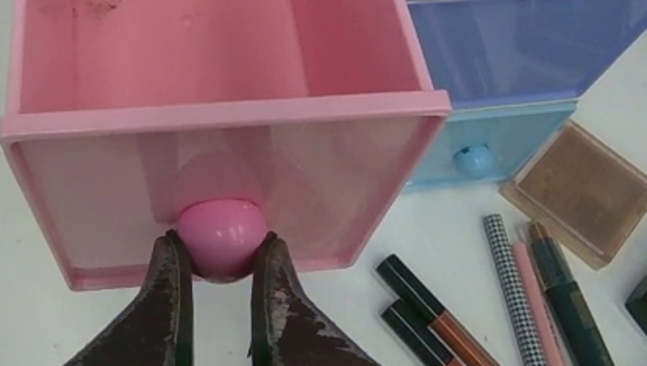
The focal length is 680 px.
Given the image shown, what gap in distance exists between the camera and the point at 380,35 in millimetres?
134

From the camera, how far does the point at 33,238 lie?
13.08 inches

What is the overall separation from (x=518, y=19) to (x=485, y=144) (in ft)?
0.324

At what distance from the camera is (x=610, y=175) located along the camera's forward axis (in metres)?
0.414

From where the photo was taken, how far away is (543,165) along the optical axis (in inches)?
16.06

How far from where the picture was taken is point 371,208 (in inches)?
5.46

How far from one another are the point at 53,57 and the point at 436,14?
0.153 m

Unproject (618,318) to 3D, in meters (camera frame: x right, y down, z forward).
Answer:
(0.154, 0.071, 0.380)

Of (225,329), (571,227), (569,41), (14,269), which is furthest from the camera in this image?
(571,227)

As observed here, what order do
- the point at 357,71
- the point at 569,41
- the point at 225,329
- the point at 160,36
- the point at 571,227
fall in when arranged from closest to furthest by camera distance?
the point at 225,329 < the point at 357,71 < the point at 160,36 < the point at 569,41 < the point at 571,227

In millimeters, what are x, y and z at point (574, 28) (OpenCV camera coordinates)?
(96, -60, 276)

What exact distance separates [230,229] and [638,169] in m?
0.353

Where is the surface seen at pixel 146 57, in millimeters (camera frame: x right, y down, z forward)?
(-49, -35, 181)

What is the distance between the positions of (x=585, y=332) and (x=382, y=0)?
0.276 metres

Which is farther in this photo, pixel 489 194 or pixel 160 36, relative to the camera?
pixel 489 194

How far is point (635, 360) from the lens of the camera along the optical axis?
371 millimetres

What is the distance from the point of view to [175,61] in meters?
0.182

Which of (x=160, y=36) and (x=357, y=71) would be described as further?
(x=160, y=36)

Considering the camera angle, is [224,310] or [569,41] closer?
[224,310]

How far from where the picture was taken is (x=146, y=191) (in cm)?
12.0

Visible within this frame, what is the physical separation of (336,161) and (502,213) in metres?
0.291

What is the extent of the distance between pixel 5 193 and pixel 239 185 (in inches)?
10.41

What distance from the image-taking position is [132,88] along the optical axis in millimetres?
176
